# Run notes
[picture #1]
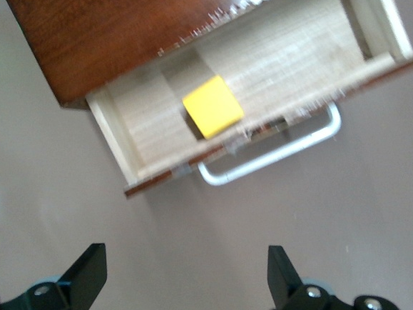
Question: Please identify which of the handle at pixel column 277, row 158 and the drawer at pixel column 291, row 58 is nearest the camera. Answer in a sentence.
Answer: The drawer sits closer.

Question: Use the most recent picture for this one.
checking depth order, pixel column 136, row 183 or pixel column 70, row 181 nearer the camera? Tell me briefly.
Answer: Pixel column 136, row 183, by the look of it.

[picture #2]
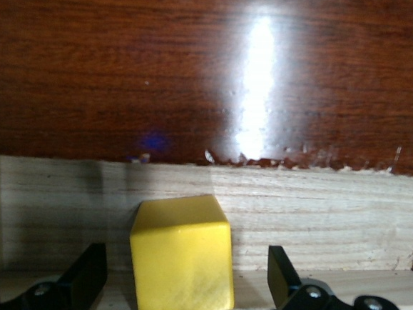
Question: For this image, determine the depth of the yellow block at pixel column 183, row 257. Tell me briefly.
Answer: Roughly 0.14 meters.

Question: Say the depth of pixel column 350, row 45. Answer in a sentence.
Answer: That's 0.09 meters.

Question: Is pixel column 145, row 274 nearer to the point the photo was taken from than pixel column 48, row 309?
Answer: No.

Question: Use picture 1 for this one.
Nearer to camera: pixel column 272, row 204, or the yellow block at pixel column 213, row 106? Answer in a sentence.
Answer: It looks like the yellow block at pixel column 213, row 106 is nearer.

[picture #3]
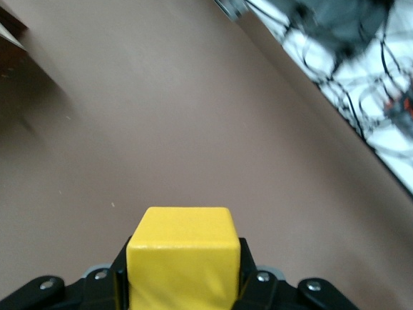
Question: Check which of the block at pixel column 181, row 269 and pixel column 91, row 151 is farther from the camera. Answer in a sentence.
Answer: My answer is pixel column 91, row 151.

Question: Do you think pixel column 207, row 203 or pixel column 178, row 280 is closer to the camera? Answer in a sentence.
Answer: That would be pixel column 178, row 280.

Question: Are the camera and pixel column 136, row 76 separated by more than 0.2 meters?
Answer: Yes.

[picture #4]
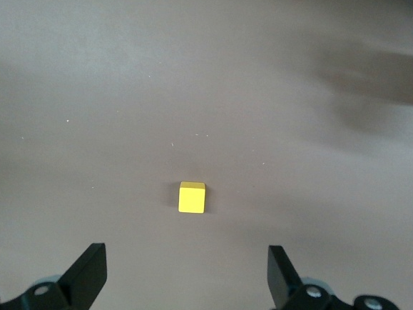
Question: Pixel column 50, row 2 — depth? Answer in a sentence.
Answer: I'd say 0.52 meters.

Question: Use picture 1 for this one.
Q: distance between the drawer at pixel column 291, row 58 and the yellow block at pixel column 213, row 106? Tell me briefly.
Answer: Straight line: 0.12 meters.

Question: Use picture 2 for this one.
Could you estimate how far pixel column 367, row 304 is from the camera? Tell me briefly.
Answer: 0.10 meters from the camera.

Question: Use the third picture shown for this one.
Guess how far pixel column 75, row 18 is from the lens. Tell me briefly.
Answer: 0.52 meters from the camera.

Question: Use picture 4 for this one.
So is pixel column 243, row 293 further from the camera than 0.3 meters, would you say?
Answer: Yes.

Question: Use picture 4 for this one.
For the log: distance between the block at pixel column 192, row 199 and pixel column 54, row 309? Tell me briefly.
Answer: ~0.45 meters

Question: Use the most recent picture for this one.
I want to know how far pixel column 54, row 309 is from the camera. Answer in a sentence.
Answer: It's about 0.10 meters away.

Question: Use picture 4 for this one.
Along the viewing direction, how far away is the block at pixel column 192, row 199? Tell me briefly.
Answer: Somewhere near 0.54 meters.

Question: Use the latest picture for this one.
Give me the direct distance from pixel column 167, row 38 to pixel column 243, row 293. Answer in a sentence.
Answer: My estimate is 0.57 meters.

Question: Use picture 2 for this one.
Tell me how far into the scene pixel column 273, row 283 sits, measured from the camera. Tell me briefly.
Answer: Close to 0.14 meters.

